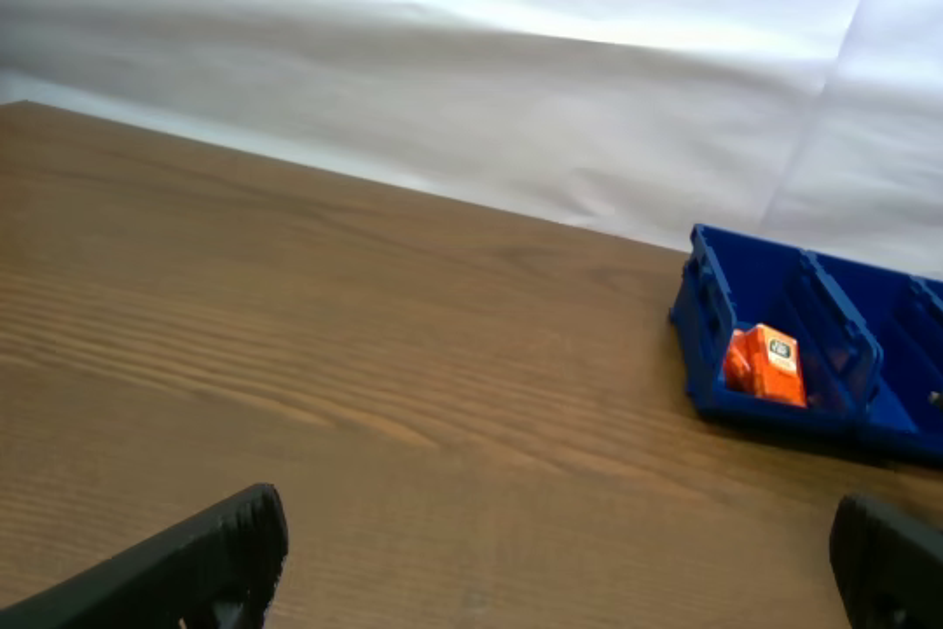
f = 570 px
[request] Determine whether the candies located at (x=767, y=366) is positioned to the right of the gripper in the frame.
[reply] Yes.
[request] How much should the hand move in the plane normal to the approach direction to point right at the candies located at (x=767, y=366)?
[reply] Right: 13.3 cm, down: 12.7 cm.
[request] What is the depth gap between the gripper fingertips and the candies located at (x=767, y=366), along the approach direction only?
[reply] 26.6 cm.
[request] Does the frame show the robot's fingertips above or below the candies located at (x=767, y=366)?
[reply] Below.
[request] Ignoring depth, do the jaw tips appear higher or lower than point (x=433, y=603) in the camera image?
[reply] Higher.
